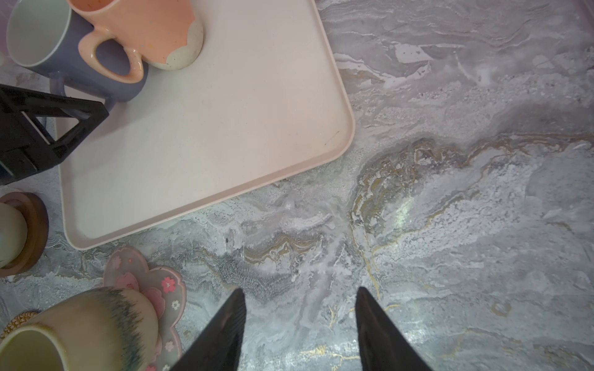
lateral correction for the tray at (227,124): left
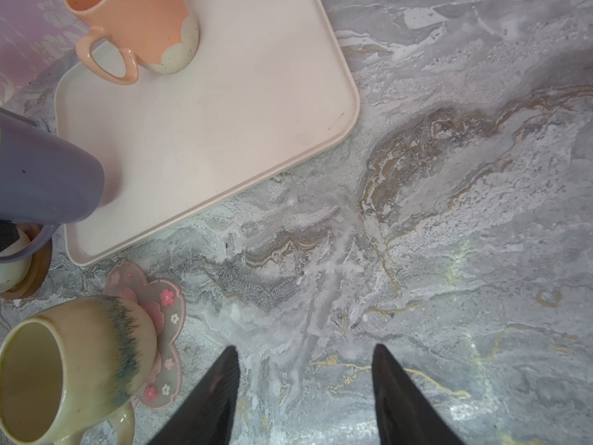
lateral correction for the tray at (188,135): left
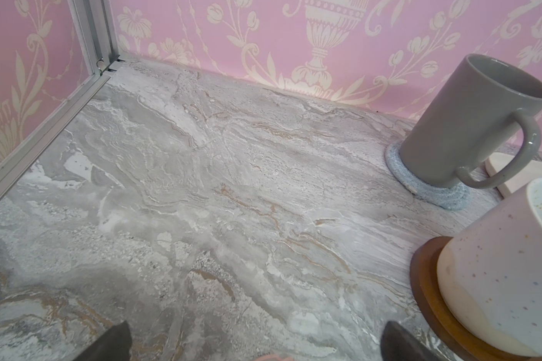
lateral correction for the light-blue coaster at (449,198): right
